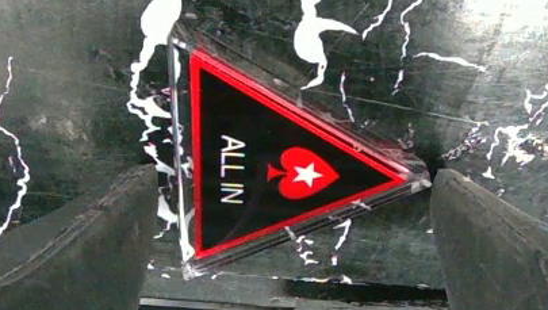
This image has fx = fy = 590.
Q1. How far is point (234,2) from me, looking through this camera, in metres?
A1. 0.125 m

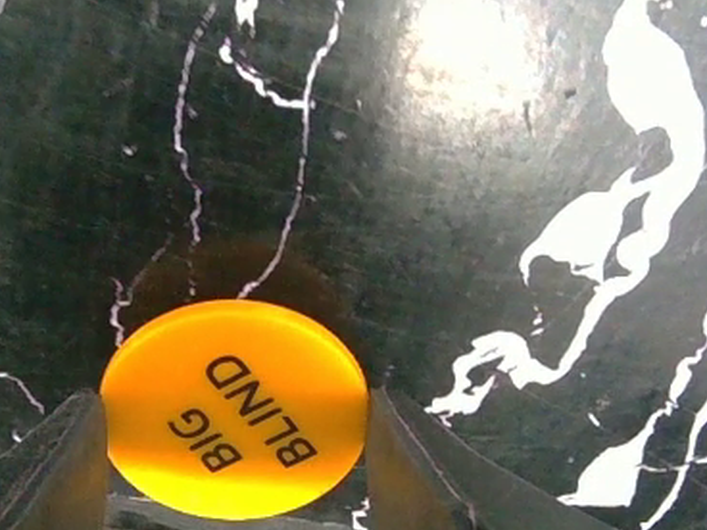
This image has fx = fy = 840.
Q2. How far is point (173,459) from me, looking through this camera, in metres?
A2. 0.147 m

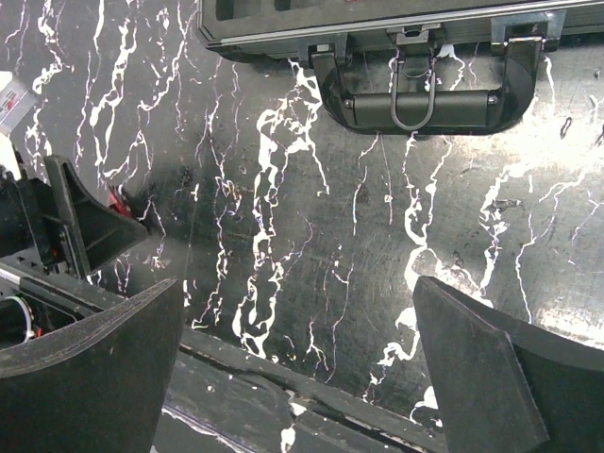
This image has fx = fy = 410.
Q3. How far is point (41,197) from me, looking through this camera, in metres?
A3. 0.327 m

